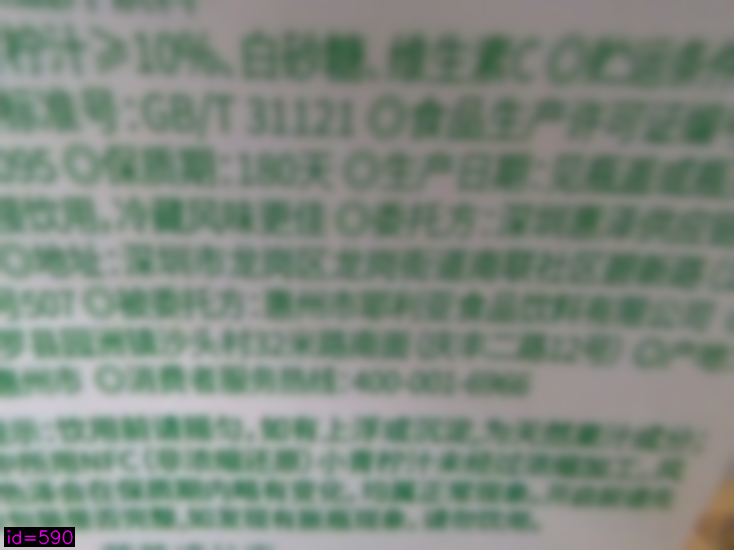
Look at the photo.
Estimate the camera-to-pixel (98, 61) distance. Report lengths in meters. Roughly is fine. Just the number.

0.03

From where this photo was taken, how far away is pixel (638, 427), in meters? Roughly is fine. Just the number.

0.04

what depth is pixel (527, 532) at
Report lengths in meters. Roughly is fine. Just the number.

0.05

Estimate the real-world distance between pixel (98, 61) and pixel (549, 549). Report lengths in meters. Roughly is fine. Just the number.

0.04

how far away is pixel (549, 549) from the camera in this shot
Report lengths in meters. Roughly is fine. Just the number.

0.05

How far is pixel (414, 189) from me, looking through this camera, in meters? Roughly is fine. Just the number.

0.04

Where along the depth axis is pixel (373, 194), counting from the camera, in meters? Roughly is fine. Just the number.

0.04

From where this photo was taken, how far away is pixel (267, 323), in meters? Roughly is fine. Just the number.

0.04

